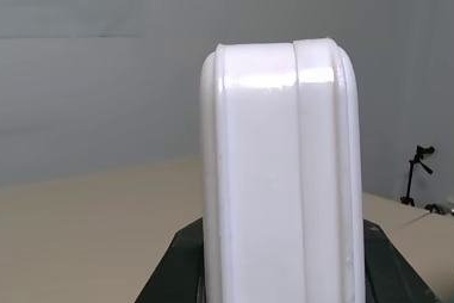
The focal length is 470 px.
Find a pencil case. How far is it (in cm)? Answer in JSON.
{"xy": [281, 198], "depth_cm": 8.4}
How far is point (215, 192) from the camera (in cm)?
8.4
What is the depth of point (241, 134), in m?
0.085
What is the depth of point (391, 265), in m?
0.093
